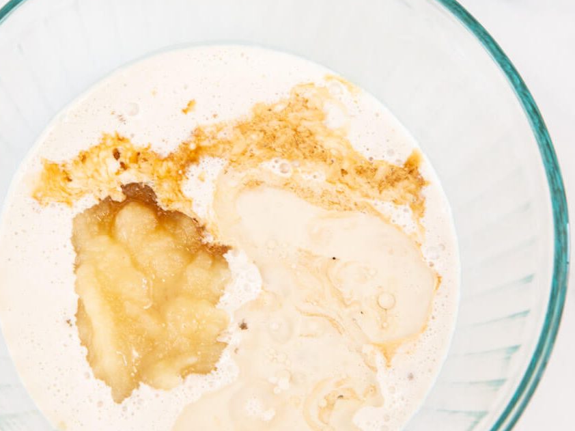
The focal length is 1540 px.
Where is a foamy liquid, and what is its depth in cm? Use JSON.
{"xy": [164, 128], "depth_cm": 53.5}
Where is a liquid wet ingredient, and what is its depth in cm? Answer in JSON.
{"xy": [226, 276], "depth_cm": 51.8}
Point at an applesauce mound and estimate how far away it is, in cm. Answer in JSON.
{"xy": [146, 292], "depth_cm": 51.1}
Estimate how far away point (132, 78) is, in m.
0.547
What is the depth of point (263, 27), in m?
0.549
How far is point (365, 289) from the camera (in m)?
0.522
